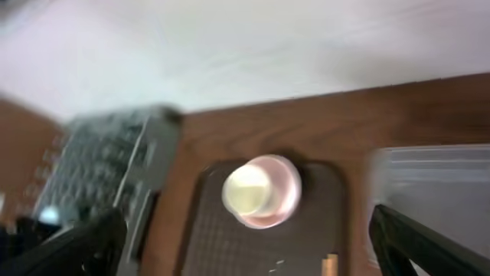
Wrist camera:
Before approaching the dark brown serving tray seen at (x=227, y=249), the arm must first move 3.0 centimetres to the left and 29.7 centimetres down.
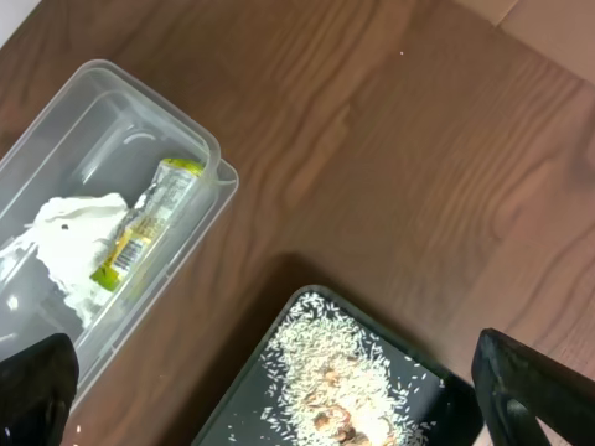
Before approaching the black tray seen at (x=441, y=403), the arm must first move 15.8 centimetres to the right and 22.9 centimetres down.
